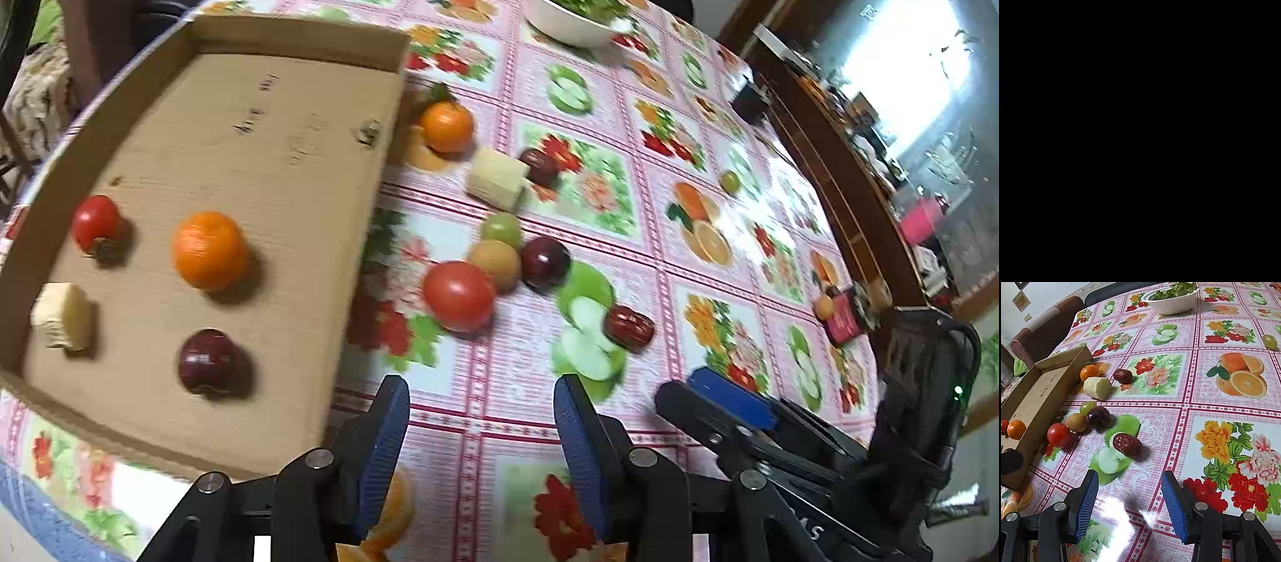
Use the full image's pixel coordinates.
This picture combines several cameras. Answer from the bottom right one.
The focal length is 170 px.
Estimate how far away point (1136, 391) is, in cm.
21.7
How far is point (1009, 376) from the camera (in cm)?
260.2
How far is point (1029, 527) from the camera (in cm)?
6.3
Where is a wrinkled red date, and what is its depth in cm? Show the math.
Position in the image: (1127, 444)
Edge pixels: (1123, 454), (1132, 436)
Apparent size = √((1132 − 1123)² + (454 − 436)²) = 20 px
Actual size ≈ 1.8 cm
Distance from the camera = focal length × actual size / apparent size = 170 × 1.8 / 20 = 15.3 cm
